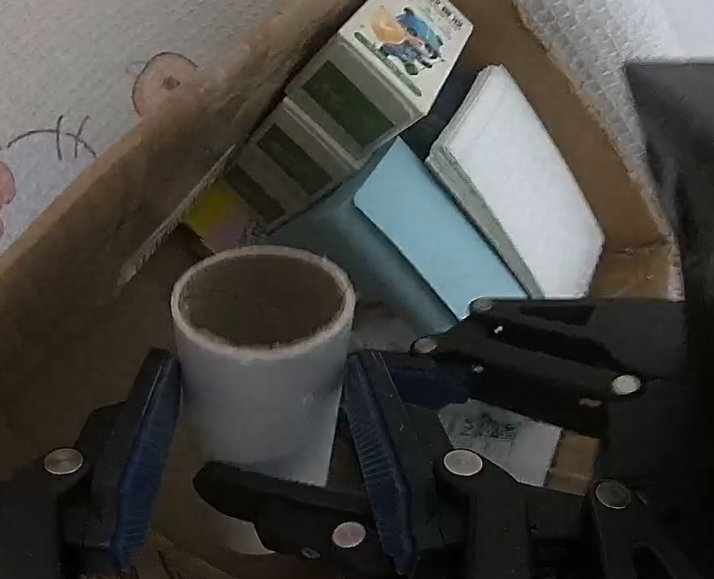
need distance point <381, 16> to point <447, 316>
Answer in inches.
approx 5.3 inches
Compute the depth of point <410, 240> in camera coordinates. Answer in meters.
Roughly 0.223 meters from the viewpoint.
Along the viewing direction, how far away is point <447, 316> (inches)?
Maybe 9.3 inches.
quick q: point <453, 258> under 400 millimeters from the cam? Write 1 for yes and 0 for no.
1
